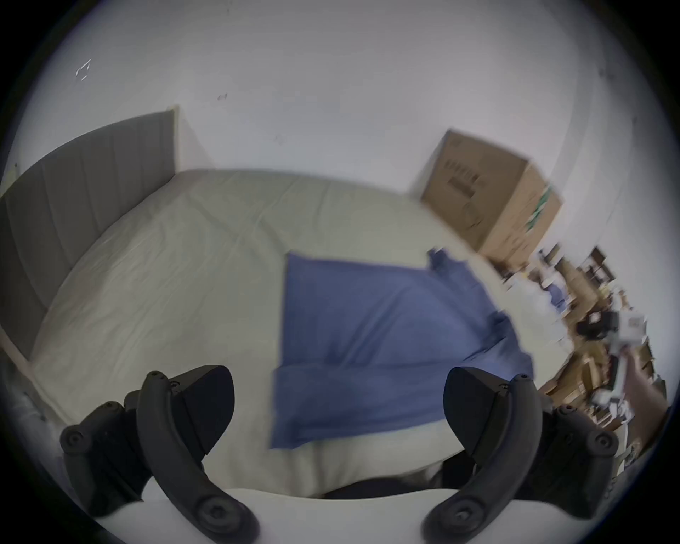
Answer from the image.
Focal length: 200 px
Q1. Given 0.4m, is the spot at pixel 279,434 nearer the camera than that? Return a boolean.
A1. True

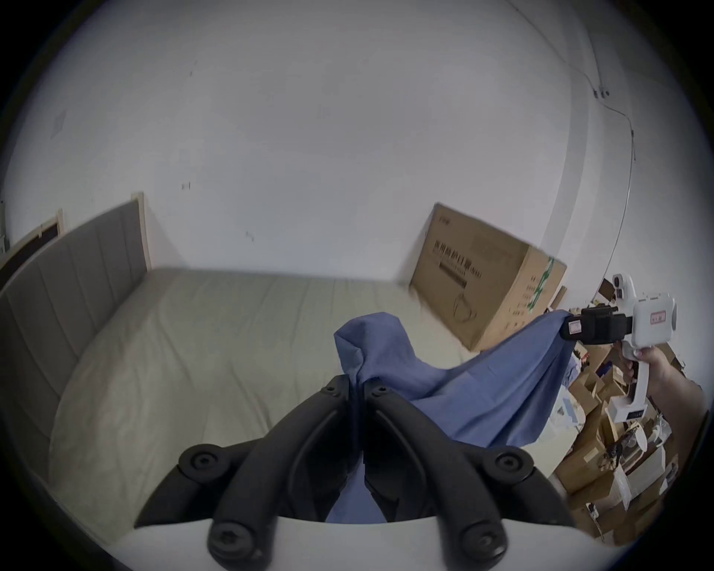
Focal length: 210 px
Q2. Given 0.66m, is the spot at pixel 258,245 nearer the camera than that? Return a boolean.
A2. False

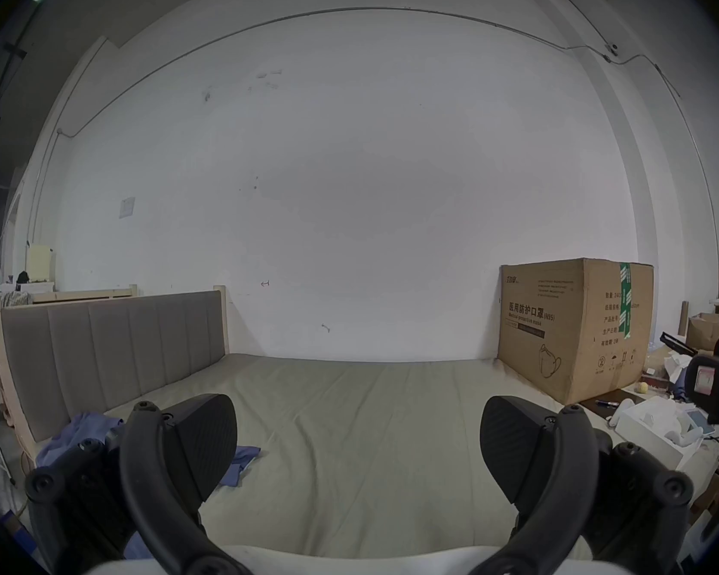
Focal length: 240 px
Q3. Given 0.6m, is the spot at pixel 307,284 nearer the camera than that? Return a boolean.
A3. False

